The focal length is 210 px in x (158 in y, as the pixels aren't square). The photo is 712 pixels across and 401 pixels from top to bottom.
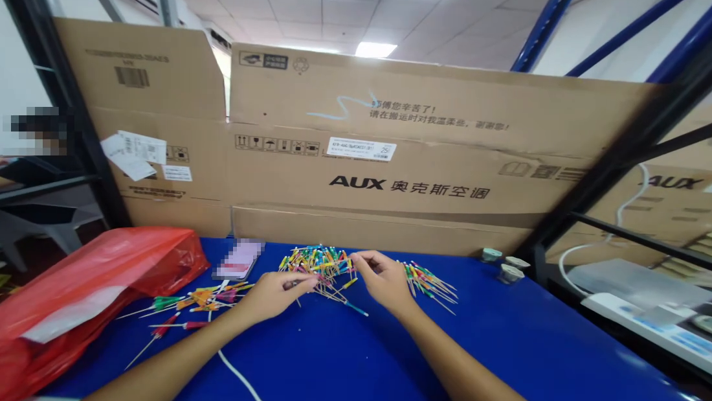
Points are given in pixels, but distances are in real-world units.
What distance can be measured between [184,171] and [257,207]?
20.6cm

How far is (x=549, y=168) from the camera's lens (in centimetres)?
60.8

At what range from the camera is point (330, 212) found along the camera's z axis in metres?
0.54

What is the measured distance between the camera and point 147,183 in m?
0.41

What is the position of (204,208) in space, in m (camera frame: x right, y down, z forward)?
(-0.396, 0.031, 0.470)

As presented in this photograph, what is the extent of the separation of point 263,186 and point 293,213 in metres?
0.12

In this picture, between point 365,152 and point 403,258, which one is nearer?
point 365,152

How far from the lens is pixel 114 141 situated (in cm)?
33.2

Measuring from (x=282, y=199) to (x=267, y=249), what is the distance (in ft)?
0.63

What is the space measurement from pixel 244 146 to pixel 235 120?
0.07 metres

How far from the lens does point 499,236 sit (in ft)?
2.32

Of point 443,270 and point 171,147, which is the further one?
point 443,270

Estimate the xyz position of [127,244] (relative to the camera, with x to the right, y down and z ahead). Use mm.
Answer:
(-491, 129, 350)

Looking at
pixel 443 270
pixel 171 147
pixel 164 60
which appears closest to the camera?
pixel 164 60

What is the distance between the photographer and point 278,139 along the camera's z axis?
40.8 centimetres

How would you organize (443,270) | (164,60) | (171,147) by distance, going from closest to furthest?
1. (164,60)
2. (171,147)
3. (443,270)

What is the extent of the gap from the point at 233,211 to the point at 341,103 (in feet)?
1.39

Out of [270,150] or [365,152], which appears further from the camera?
[365,152]

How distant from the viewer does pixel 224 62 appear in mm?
312

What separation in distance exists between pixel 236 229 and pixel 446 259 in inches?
24.42

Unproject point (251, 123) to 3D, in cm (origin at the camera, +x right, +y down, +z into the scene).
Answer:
(-21.2, -20.9, 37.7)

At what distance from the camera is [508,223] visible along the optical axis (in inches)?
27.57

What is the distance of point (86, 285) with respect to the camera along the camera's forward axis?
9.76 inches
